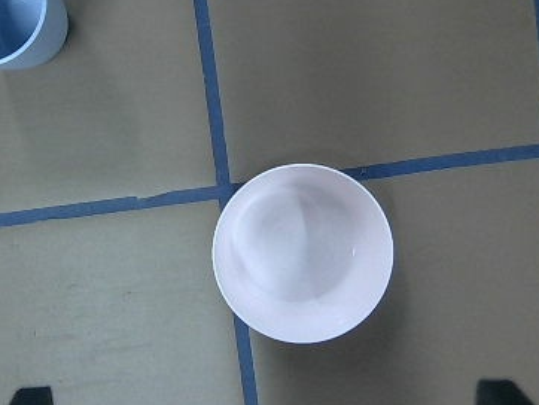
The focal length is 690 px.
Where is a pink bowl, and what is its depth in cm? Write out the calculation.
Pixel: (303, 255)
Edge pixels: (212, 254), (393, 254)
Span in the image = 393 - 212 = 181 px
Physical span ~ 12.3 cm
Distance from the camera = focal length * physical span / span in the image = 690 * 12.3 / 181 = 46.9 cm
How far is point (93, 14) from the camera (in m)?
0.51
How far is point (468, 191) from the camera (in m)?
0.50
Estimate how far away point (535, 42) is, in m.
0.50
